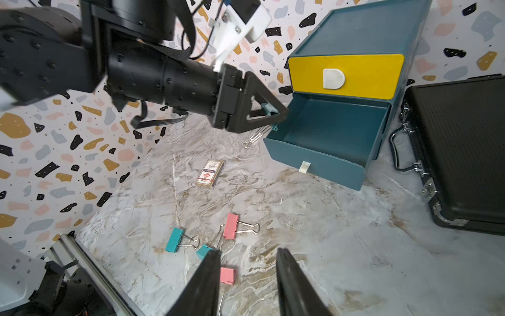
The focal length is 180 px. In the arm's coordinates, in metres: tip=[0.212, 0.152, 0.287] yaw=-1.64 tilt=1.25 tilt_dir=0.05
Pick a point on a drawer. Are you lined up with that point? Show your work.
Drawer: at (372, 73)
Where the gripper would land if lowered vertically: (308, 312)
Error right in the picture ~ 0.175 m
Error up in the picture ~ 0.248 m
Picture right, in the arm's axes = (cos(yaw), sin(yaw)) = (cos(-1.64), sin(-1.64)) = (-0.069, -0.998)
Picture up, in the arm's axes = (-sin(yaw), cos(yaw)) = (0.998, -0.069)
Move = error right * picture right + error up * picture up = 0.175 * (-0.069, -0.998) + 0.248 * (0.998, -0.069) = (0.235, -0.192) m
Target = tip + move = (0.212, 0.152) + (0.235, -0.192) = (0.447, -0.040) m
Length of the move = sqrt(0.235**2 + (-0.192)**2) = 0.303 m
Lined up (within 0.02 m)? 0.303 >= 0.02, so no
